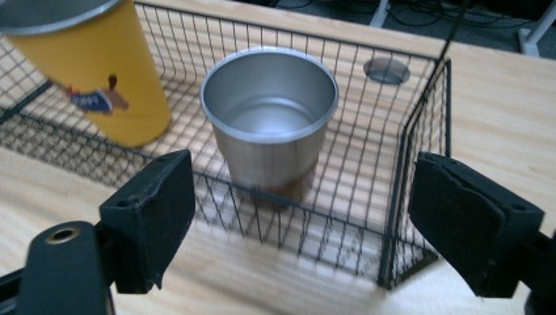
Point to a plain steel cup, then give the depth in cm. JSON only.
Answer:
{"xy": [270, 118], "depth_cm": 20.2}

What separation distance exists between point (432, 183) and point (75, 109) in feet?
1.049

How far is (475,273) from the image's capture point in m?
0.067

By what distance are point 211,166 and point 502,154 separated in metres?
0.247

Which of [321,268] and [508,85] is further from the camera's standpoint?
[508,85]

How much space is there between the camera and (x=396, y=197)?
215mm

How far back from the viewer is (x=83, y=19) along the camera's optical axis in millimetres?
155

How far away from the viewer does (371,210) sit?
210 millimetres

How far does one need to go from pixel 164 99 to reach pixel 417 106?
21.4cm

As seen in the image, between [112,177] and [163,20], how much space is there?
24.9 cm

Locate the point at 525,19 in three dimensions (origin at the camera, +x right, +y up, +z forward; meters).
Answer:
(1.374, 0.767, 1.575)

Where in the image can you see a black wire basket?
[420, 138]

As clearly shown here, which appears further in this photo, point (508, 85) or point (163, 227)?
point (508, 85)

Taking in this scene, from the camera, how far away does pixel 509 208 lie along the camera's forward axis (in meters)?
0.060

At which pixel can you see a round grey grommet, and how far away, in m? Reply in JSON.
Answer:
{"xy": [386, 70], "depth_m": 0.310}

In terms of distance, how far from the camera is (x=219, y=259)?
19.1 centimetres

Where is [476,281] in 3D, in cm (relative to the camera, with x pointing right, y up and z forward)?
(4.7, -2.9, 6.6)

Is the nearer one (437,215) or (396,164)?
(437,215)

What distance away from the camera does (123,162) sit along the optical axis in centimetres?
24.1

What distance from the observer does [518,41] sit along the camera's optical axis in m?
1.439

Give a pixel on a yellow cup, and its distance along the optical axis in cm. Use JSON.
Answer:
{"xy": [99, 72], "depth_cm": 18.2}
